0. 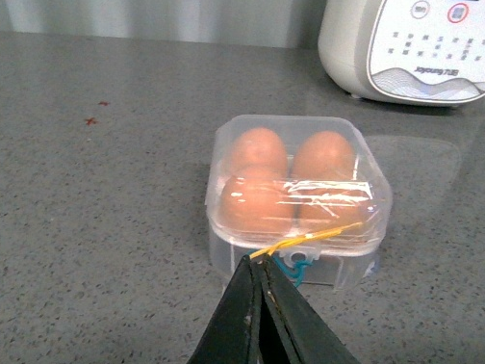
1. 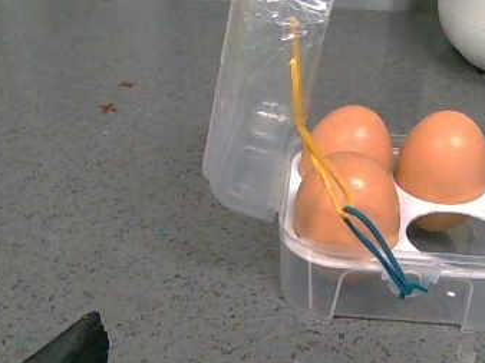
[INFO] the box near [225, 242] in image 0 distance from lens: 20.7 cm
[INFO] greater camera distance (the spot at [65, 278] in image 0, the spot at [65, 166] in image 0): the spot at [65, 166] in image 0
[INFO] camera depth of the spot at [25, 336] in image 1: 22.1 cm
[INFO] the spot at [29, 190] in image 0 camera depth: 27.6 cm
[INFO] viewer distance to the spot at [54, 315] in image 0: 19.0 cm
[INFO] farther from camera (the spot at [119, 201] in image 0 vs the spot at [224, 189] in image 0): the spot at [119, 201] in image 0
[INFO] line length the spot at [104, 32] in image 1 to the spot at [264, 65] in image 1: 44.0 cm
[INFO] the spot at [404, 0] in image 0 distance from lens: 39.2 cm
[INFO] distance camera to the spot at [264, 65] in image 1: 18.4 cm
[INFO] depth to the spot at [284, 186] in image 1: 22.1 cm
